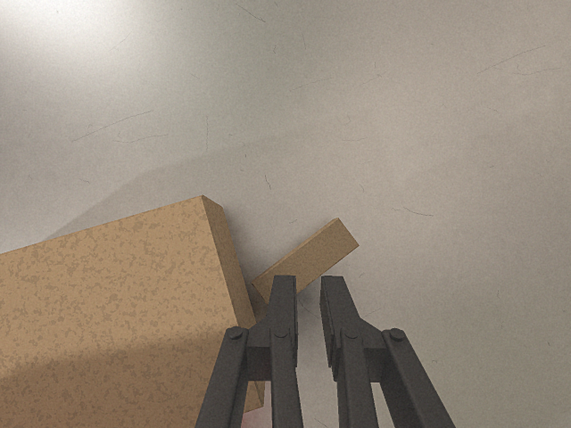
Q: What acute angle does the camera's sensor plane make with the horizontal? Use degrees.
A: 5
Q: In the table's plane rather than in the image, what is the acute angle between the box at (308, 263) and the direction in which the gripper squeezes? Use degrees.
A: 37
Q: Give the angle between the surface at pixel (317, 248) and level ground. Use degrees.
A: 0
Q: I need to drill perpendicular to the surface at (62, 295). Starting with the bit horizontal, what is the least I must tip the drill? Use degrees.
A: 90
